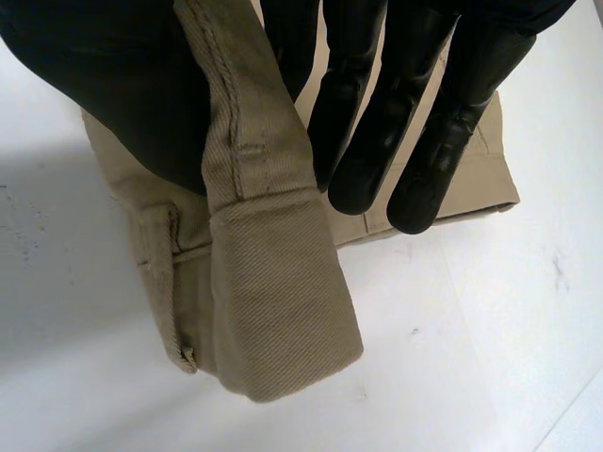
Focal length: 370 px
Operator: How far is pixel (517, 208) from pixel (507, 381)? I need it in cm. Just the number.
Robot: 15.2
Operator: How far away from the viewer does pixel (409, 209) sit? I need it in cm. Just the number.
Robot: 11.7
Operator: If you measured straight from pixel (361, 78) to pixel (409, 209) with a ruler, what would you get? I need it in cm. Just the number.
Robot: 4.8
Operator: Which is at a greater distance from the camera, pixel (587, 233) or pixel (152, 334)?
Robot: pixel (587, 233)
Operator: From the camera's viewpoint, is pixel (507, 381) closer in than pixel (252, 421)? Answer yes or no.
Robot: no
